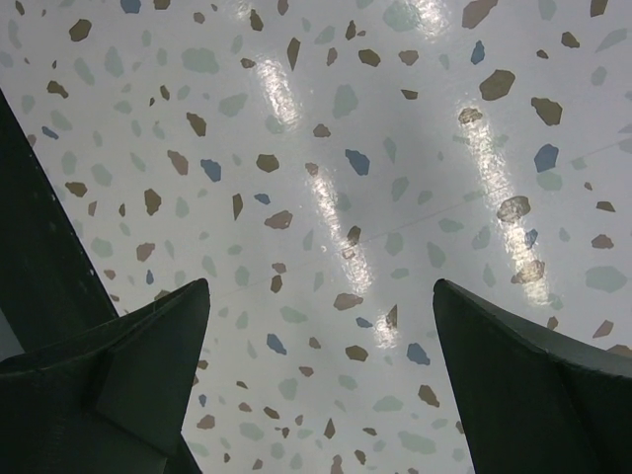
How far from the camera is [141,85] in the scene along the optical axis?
0.269 metres

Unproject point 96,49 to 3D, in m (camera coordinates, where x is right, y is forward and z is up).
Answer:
(-0.161, 0.271, 0.137)

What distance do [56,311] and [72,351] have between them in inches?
12.29

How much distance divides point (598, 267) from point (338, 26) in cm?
20.8

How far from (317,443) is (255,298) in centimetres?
12.6

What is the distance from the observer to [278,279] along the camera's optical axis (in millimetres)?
277

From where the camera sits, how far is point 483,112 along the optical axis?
8.67 inches

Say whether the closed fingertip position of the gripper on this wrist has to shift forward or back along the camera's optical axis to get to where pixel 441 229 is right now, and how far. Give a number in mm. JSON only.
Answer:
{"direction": "forward", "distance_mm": 92}

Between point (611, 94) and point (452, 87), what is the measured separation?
0.081 meters

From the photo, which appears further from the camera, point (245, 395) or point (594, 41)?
point (245, 395)

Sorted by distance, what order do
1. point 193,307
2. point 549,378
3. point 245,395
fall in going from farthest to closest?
1. point 245,395
2. point 193,307
3. point 549,378

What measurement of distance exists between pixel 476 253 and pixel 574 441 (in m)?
0.182

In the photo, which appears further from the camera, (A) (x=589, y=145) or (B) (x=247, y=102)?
(B) (x=247, y=102)

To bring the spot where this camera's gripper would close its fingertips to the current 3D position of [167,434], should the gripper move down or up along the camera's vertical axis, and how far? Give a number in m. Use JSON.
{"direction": "down", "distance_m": 0.037}

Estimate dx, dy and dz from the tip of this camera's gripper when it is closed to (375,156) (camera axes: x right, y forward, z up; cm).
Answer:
(3.4, 9.2, 7.2)

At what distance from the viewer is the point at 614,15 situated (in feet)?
0.641

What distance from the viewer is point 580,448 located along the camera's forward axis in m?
0.065

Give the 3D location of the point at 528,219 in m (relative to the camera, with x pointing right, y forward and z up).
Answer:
(0.121, 0.227, 0.014)

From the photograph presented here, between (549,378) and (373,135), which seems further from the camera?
(373,135)

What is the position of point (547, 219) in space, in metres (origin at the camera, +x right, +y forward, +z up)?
(0.130, 0.224, 0.014)

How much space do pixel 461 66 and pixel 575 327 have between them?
170mm

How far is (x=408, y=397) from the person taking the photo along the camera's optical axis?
0.896ft

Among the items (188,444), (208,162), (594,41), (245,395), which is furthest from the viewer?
(188,444)

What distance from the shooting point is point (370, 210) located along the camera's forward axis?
0.250 meters

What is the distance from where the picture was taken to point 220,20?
0.245 m

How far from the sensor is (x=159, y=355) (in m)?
0.104

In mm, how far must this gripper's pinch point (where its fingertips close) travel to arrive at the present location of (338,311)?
126
